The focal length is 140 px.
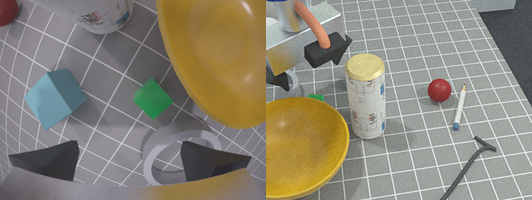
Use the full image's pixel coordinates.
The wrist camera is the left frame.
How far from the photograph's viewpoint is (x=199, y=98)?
0.300 feet

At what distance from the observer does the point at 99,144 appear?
0.153 metres

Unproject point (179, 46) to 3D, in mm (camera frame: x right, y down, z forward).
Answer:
(38, -43, 102)

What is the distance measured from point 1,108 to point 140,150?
21.9 cm

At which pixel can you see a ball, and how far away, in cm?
(8, 12), 8.4 cm

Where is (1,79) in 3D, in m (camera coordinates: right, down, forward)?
(-0.187, -0.029, 0.131)

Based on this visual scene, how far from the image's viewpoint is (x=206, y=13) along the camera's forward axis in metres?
0.105

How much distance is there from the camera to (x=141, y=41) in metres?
0.120

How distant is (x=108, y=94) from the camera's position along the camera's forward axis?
135 millimetres

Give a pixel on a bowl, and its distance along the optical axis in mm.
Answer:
(219, 56), 117 mm

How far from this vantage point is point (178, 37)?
0.101 metres

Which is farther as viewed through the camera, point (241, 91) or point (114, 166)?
point (114, 166)

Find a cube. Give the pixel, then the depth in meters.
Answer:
(152,98), 0.111 meters

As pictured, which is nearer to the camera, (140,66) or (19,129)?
(140,66)

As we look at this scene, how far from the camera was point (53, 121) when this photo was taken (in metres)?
0.103

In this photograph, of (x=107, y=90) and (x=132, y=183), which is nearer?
(x=107, y=90)

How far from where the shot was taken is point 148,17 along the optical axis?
11.3cm

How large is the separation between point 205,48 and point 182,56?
37 millimetres

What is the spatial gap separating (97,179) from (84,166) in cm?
3.0

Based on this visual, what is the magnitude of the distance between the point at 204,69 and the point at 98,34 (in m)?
0.106
